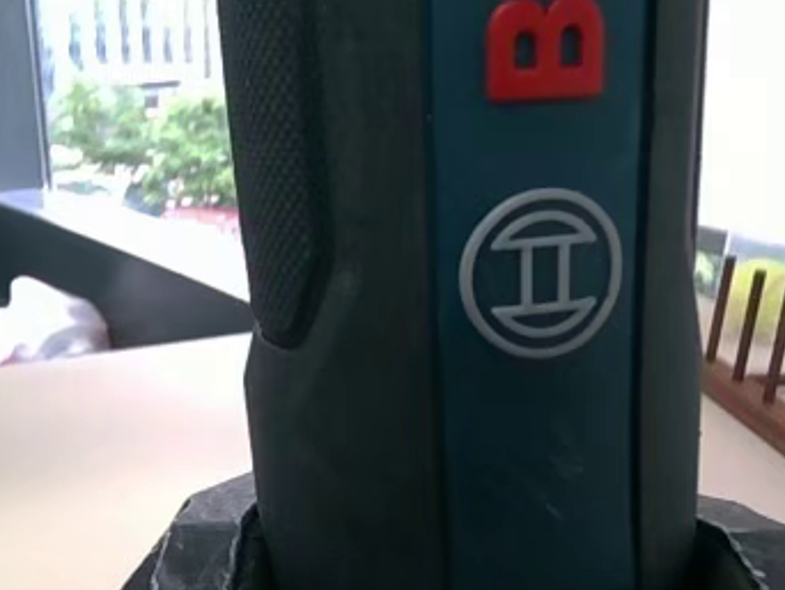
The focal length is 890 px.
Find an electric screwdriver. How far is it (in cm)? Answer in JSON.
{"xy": [462, 40], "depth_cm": 5.9}
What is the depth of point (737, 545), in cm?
7.6
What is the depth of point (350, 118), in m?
0.060
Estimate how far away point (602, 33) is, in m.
0.060
